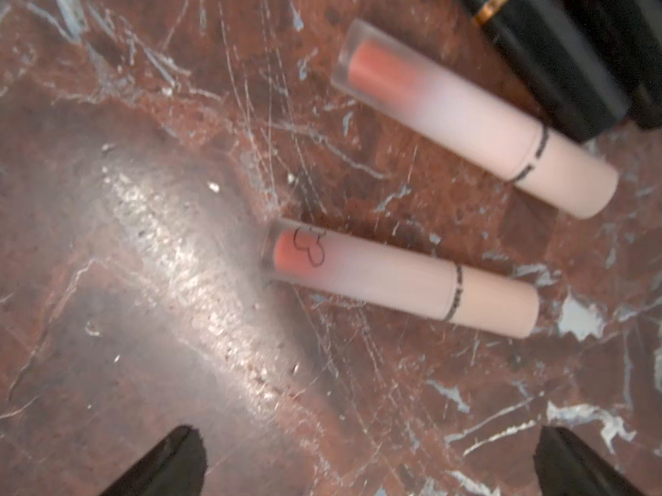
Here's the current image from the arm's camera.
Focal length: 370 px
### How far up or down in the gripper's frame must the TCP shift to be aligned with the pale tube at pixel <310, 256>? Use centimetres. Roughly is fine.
up 3 centimetres

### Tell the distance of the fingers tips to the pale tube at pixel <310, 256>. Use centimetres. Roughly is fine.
5 centimetres

